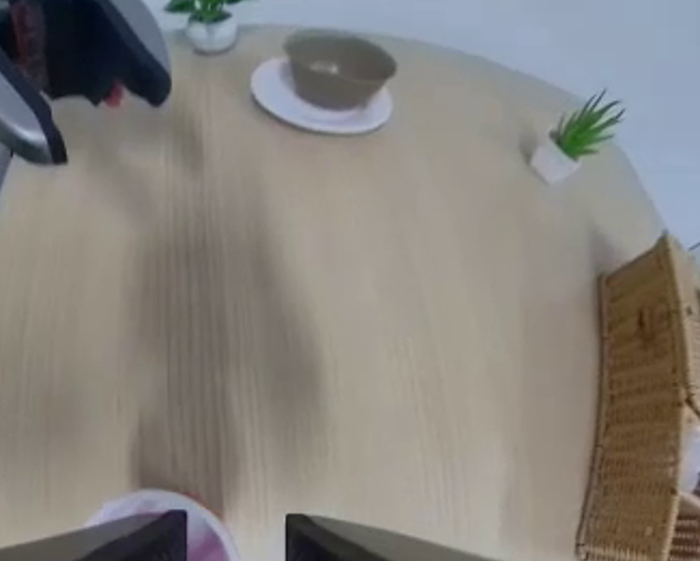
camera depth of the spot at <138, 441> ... 15.5 cm.
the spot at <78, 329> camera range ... 17.4 cm.
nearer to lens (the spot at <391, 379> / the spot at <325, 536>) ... The spot at <325, 536>.
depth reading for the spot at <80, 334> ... 17.3 cm.
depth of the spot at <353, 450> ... 20.2 cm.
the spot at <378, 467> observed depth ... 20.2 cm.
